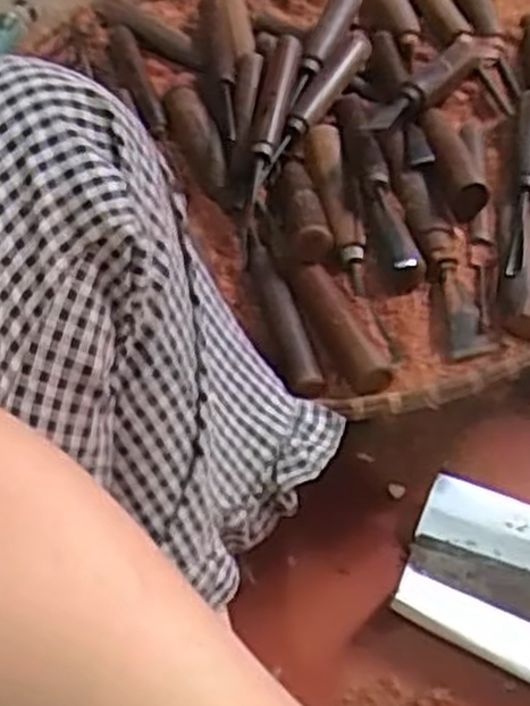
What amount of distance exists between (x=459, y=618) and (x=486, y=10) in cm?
51.9

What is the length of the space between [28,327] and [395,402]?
253 mm

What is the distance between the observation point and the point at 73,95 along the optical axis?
363 millimetres

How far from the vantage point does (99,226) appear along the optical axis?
0.344 metres

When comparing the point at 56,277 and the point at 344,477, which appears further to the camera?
the point at 344,477

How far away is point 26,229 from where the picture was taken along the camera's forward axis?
0.341 metres

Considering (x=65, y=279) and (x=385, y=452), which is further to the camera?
(x=385, y=452)

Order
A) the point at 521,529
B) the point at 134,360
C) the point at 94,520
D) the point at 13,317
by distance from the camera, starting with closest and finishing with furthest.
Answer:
the point at 94,520 → the point at 13,317 → the point at 134,360 → the point at 521,529

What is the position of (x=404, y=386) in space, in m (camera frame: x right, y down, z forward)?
(0.082, 0.020, 0.528)

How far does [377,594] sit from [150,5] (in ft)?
1.689

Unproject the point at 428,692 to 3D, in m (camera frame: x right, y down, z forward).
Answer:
(0.099, 0.205, 0.546)

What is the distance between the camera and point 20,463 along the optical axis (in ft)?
0.905

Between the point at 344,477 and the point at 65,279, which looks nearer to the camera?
the point at 65,279

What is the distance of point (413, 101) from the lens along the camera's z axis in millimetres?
624

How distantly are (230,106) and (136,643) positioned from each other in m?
0.484

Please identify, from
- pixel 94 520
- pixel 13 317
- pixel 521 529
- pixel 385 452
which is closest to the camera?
pixel 94 520

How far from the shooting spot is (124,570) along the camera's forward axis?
0.273 meters

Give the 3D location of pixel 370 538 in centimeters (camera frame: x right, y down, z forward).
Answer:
(7.0, 12.4, 60.1)

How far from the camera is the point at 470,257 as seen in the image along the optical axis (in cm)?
57.7

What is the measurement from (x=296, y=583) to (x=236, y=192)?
0.263 metres

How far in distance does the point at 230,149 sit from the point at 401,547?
29.8 cm

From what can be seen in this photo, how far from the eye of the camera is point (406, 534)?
1.960 feet

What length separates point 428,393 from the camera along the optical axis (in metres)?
0.527
